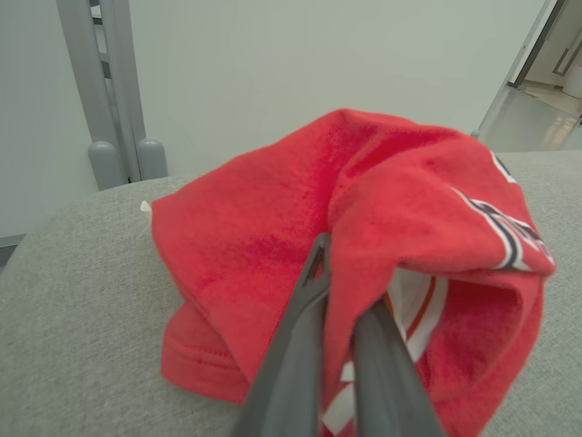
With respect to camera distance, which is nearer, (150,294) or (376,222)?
(376,222)

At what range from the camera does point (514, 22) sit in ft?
2.212

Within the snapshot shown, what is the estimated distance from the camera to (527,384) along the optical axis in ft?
0.449

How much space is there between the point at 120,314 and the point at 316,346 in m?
0.133

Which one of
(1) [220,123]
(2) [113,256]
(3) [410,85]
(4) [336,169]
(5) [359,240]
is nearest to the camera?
(5) [359,240]

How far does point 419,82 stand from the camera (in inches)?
26.67

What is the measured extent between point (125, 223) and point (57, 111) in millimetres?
360

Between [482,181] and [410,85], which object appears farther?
[410,85]

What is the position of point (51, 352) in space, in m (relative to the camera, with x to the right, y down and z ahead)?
(-0.113, 0.063, 0.150)

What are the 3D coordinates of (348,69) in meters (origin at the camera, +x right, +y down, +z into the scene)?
(0.117, -0.300, 0.587)

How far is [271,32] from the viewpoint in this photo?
0.492 meters

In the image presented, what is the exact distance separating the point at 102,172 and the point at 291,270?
1.723ft

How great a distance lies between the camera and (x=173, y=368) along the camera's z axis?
12.3 centimetres

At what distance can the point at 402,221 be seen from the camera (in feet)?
0.243

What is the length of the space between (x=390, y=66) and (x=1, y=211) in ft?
2.469

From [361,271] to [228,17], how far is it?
513 mm

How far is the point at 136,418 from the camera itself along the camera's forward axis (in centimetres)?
12.5

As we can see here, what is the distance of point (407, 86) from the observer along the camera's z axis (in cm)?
67.4

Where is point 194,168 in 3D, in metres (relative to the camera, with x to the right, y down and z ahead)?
(-0.182, -0.095, 0.592)

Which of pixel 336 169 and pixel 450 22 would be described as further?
pixel 450 22

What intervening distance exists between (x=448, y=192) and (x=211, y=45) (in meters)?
0.500

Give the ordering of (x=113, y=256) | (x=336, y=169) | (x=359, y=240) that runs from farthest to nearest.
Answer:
1. (x=113, y=256)
2. (x=336, y=169)
3. (x=359, y=240)

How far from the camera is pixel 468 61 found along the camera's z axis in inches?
27.48
